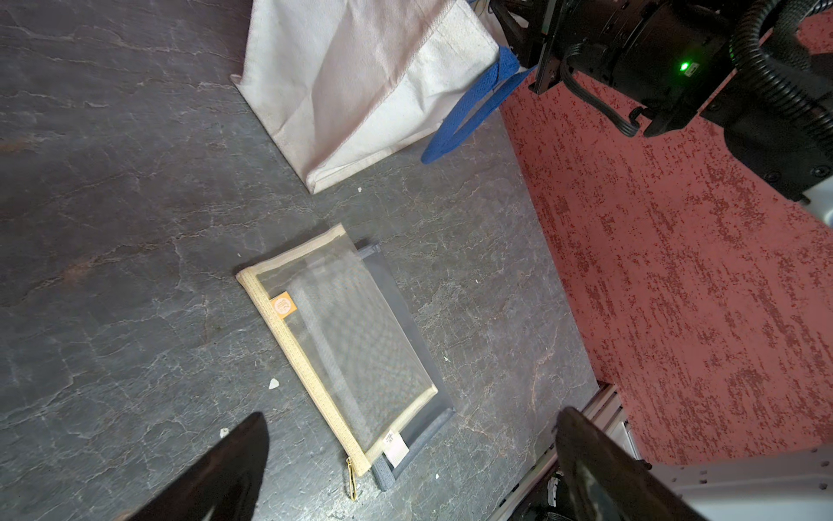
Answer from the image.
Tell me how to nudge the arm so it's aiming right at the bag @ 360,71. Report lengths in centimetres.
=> left 4.6 and up 10.9
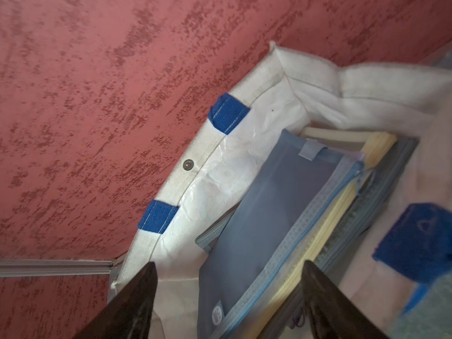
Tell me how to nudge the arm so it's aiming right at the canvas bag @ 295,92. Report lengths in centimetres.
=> right 7.6 and up 6.1
